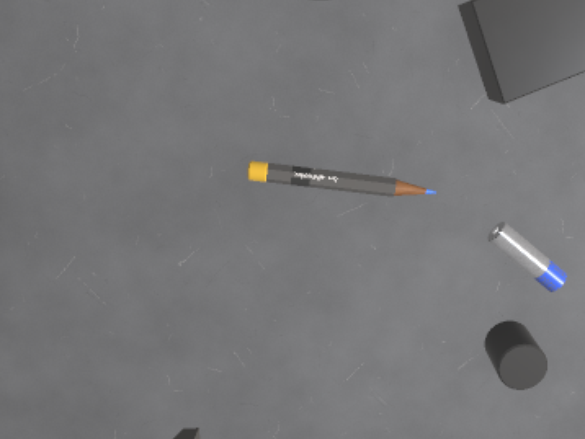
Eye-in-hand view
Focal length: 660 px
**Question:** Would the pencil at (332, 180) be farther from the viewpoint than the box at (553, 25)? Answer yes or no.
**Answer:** Yes

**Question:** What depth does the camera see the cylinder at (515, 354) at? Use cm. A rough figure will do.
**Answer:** 35 cm

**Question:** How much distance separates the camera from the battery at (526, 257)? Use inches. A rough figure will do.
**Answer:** 14 in

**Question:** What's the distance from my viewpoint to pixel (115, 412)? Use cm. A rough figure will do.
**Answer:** 42 cm

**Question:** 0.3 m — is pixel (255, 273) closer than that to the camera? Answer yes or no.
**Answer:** No

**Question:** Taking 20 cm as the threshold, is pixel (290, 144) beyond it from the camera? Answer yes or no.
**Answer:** Yes

